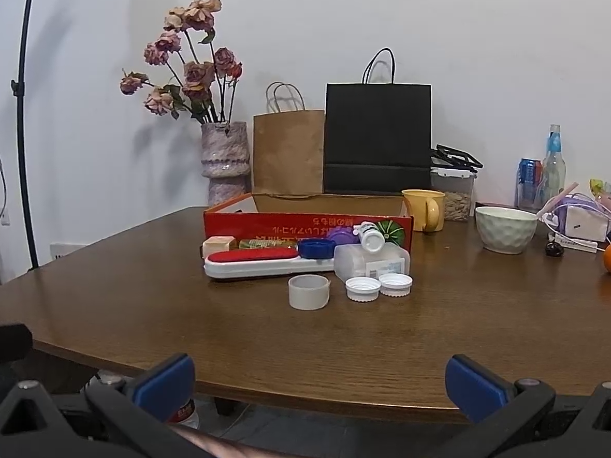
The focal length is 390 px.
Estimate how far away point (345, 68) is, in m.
0.927
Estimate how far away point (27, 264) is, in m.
1.434
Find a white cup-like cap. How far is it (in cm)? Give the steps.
Position in the image: (307, 289)
Endpoints: (288, 292), (329, 292)
Size in pixels = 329 - 288 = 41 px
True size: about 4.4 cm
Depth = focal length * true size / size in pixels = 390 * 4.4 / 41 = 41.9 cm
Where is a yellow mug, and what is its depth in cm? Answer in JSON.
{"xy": [425, 204], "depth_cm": 75.1}
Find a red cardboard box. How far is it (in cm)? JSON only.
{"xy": [249, 216], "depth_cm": 58.6}
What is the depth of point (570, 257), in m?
0.609
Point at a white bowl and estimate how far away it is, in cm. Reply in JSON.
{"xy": [506, 230], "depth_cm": 60.1}
